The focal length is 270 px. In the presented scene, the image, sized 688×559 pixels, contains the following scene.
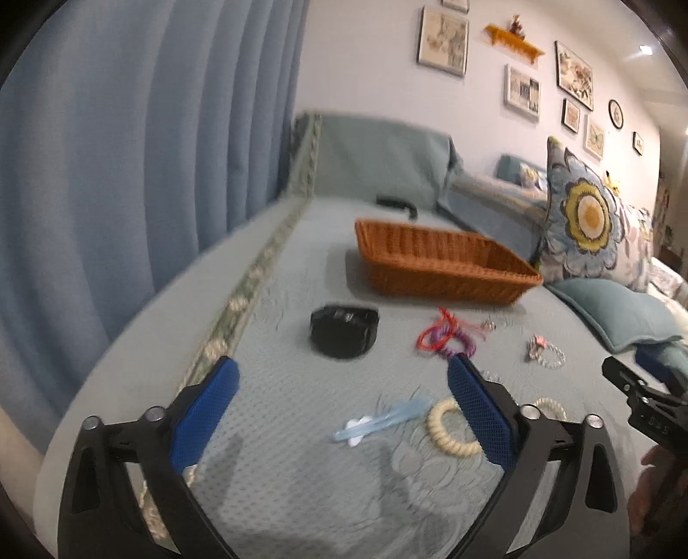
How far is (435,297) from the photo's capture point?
0.353 meters

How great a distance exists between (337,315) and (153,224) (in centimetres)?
40.8

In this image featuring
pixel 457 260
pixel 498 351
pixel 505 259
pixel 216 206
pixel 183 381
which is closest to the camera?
pixel 183 381

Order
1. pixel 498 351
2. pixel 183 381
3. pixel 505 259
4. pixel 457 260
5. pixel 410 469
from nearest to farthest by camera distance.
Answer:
pixel 410 469 → pixel 183 381 → pixel 498 351 → pixel 505 259 → pixel 457 260

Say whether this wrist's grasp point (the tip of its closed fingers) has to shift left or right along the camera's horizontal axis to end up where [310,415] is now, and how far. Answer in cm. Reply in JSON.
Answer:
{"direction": "left", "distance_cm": 2.5}

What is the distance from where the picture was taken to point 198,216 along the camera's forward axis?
0.588 metres

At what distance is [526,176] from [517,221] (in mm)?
797

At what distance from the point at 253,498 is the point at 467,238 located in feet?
1.687

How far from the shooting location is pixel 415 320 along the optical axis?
30.7cm

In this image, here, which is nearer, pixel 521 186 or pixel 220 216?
pixel 220 216

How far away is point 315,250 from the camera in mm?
485

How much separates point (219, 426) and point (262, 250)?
1.165 feet

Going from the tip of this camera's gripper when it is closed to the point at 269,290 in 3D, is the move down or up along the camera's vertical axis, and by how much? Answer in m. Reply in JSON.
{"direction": "up", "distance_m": 0.026}

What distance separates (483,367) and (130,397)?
13.64 inches

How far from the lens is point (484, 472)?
0.454 feet

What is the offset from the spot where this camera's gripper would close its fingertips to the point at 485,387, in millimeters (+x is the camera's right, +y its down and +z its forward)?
(50, 2, -52)

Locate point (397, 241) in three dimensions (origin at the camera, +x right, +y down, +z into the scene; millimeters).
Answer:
(96, -77, 468)

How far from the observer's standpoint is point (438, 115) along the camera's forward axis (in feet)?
3.979

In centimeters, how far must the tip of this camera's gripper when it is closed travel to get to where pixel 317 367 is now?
10.7

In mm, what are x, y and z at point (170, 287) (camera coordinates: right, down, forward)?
(-267, 4, 345)

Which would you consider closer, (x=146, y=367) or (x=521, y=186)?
(x=146, y=367)

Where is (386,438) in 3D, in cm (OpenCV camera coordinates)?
(3.1, 11.3, 16.8)

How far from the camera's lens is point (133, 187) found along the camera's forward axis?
0.976ft

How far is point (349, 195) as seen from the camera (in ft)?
3.962

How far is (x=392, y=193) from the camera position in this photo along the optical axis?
3.974 feet

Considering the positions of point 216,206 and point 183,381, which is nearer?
point 183,381

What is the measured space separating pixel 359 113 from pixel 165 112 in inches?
45.42
